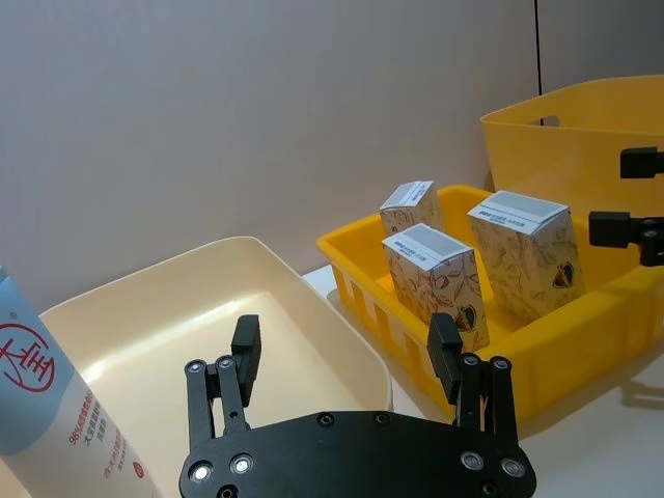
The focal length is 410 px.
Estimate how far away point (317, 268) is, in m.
0.525
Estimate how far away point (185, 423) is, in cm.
33.0
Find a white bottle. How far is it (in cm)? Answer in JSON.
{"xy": [63, 446], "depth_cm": 19.2}
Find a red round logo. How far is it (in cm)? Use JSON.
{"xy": [26, 362], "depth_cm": 19.4}
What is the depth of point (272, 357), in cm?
37.2
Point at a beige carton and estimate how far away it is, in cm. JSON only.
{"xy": [524, 233], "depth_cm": 26.3}
